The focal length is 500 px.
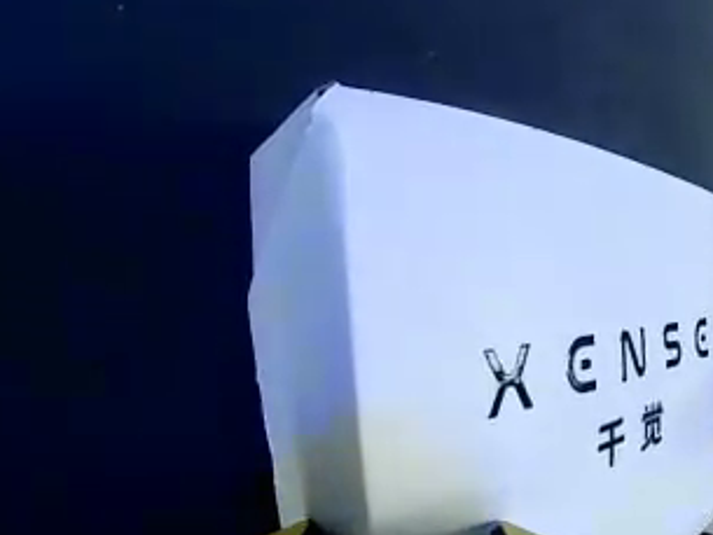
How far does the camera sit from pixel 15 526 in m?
0.091

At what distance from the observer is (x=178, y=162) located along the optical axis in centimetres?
11.7

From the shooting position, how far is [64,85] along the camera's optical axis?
10.4 cm

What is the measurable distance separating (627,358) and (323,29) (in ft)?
0.436

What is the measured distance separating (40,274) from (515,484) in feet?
0.403

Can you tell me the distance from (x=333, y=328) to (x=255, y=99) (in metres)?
0.070

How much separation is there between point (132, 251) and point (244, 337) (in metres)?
0.036

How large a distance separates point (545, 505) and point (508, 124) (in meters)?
0.096

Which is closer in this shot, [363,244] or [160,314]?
[363,244]

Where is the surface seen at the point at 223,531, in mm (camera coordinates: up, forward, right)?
(-70, 117, -38)

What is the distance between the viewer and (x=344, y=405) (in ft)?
0.294

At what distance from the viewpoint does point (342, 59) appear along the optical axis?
13.8 centimetres

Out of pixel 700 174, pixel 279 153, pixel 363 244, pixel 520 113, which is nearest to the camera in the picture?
pixel 363 244

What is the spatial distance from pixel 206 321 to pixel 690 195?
173mm

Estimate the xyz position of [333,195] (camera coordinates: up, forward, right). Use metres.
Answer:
(0.014, 0.096, -0.005)

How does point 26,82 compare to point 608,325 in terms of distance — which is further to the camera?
point 608,325

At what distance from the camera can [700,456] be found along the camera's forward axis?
0.148 m

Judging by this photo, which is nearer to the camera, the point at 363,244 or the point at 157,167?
the point at 363,244

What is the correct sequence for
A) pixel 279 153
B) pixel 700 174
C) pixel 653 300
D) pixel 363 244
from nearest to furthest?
pixel 363 244, pixel 279 153, pixel 653 300, pixel 700 174

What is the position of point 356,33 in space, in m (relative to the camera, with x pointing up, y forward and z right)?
(0.072, 0.140, -0.002)

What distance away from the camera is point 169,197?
11.6cm

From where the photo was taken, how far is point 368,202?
95 mm

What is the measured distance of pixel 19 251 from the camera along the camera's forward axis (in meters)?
0.099
